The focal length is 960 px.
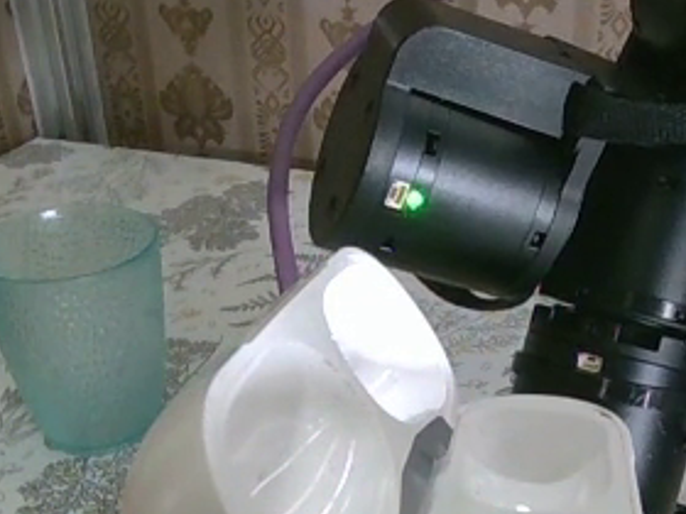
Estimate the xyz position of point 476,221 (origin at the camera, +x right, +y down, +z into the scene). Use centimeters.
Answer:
(3.4, -0.9, 24.2)

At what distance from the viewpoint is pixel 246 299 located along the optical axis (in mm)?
585

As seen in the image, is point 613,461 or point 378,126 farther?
point 378,126

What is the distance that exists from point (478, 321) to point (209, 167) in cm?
31.5

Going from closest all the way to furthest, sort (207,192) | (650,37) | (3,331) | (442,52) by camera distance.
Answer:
(442,52), (650,37), (3,331), (207,192)

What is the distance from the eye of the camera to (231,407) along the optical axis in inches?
2.61

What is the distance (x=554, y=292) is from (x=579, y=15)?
47.4 centimetres

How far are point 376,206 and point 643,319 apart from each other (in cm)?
8.0

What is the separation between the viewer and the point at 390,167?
0.236 m

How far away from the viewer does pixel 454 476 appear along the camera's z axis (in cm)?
8.6

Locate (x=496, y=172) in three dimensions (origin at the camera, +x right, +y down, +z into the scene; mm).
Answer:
(39, -21, 241)

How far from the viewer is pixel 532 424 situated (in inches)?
3.74

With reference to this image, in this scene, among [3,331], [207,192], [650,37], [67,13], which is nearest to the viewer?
[650,37]

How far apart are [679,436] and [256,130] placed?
2.059 feet

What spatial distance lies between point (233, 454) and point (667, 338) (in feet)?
0.707

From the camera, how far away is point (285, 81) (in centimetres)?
80.9

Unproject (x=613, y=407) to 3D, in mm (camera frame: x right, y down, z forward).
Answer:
(74, 41, 254)

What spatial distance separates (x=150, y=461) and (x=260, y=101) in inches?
30.59

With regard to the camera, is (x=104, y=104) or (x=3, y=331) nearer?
(x=3, y=331)

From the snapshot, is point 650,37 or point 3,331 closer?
point 650,37

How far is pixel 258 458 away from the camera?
6.6 centimetres

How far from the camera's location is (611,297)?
0.256 metres

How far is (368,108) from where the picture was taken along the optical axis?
0.245m
